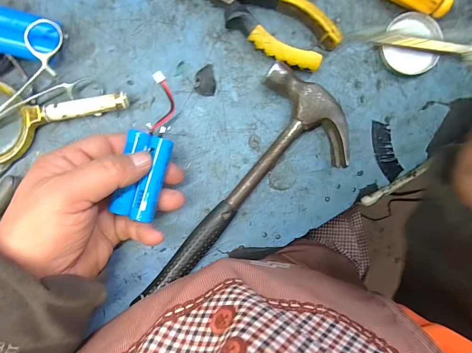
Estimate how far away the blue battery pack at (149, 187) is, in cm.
24.7
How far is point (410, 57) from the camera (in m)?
0.27
